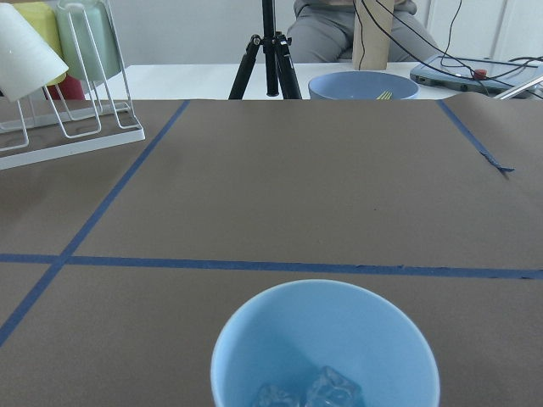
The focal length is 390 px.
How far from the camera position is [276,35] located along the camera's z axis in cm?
65.1

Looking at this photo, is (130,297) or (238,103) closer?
(130,297)

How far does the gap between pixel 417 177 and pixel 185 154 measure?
0.875 feet

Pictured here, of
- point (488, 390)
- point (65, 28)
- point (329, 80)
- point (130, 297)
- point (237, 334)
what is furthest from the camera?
point (329, 80)

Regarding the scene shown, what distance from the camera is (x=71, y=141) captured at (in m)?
0.513

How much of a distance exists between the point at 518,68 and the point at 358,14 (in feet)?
1.461

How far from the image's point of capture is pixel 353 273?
0.296 m

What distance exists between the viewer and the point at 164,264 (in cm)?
31.0

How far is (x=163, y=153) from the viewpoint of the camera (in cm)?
48.2

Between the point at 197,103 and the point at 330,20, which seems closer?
the point at 197,103

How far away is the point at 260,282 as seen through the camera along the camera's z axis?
29.0 centimetres

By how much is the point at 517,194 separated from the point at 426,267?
0.158 metres

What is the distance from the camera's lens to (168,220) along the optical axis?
1.185ft

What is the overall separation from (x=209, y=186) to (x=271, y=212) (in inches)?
3.23

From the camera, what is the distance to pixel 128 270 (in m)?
0.305

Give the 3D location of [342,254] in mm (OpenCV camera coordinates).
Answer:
(56, 39, 314)

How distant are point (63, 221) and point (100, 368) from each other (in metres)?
0.178

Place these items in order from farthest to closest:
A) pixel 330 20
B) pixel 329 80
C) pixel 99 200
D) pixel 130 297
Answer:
pixel 330 20
pixel 329 80
pixel 99 200
pixel 130 297

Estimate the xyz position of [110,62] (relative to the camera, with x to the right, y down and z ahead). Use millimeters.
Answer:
(-206, -183, 503)

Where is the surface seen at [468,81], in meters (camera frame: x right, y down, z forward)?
(0.475, -0.300, 0.951)

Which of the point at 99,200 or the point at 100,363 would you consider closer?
the point at 100,363

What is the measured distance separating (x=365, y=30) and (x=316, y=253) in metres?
0.973

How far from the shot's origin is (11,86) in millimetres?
414
